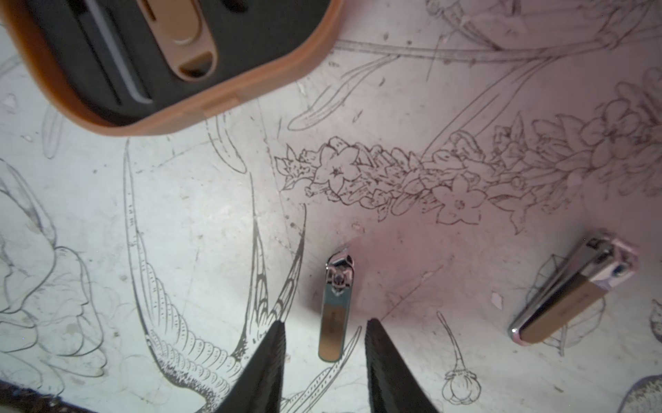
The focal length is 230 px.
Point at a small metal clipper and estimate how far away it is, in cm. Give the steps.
Location: (334, 307)
Opposite edges: (331, 362), (342, 249)
Size in pixels = sqrt((342 - 331)^2 + (362 - 249)^2) = 114 px
Real size: about 5.3 cm
Distance from the camera = focal length * real size / size in pixels = 230 * 5.3 / 114 = 10.7 cm
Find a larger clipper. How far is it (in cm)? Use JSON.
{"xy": [569, 293], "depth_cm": 9.3}
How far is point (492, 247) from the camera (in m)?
0.098
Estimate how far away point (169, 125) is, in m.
0.082
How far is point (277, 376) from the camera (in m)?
0.080
